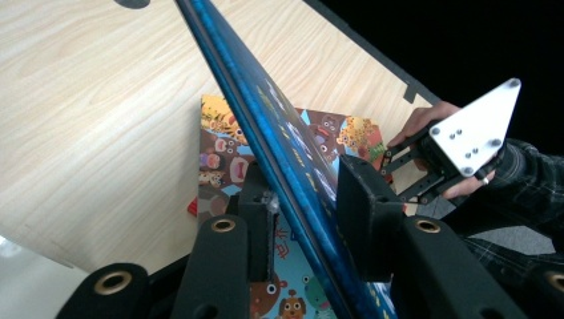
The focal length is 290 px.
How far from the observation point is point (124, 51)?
0.364m

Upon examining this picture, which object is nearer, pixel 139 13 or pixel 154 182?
pixel 154 182

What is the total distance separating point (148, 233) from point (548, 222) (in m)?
0.547

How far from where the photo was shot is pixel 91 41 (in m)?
0.351

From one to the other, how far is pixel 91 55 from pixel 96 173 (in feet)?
0.507

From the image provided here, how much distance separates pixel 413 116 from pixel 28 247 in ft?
1.319

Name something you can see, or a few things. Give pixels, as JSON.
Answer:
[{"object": "blue book", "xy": [299, 165]}]

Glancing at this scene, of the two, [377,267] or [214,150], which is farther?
[214,150]

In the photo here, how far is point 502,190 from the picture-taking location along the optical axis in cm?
41.2

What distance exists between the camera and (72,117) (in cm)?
30.7

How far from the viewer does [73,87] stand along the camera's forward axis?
0.320 m

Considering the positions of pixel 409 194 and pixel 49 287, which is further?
pixel 409 194

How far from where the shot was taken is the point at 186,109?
1.186 feet

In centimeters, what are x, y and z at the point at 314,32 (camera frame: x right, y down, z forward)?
(6.2, -23.1, 52.3)

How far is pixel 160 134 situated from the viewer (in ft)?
1.098

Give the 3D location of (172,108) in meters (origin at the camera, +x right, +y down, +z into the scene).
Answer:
(-0.134, -0.063, 0.355)

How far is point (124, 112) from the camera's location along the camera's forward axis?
33.0 centimetres

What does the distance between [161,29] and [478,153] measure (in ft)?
1.348
